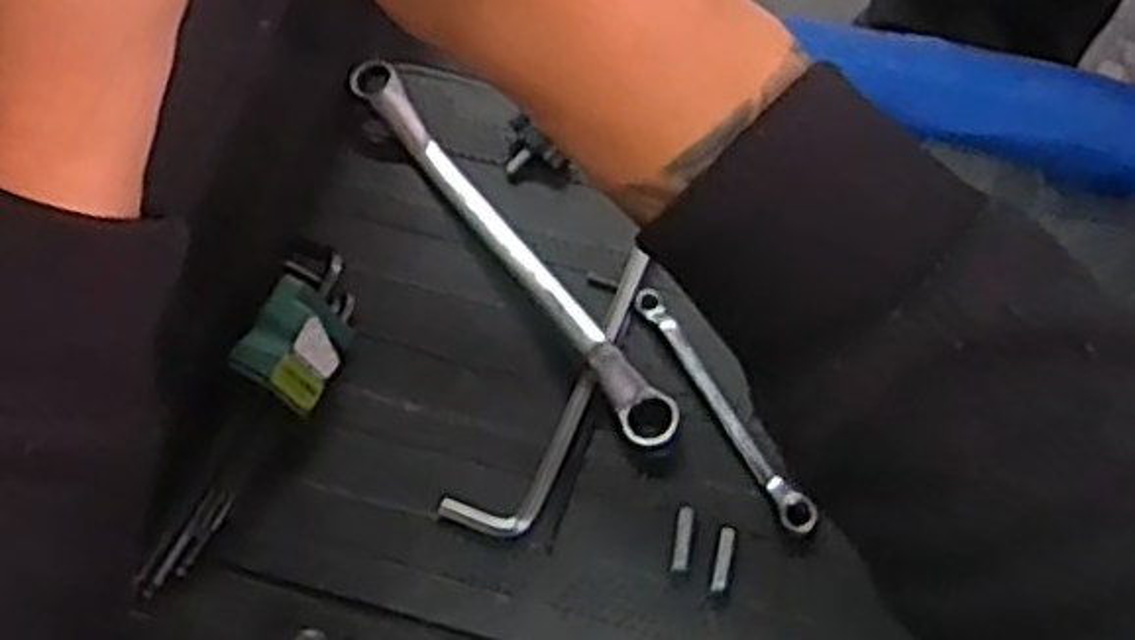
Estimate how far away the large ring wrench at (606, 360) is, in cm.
59.7
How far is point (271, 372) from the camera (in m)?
0.531
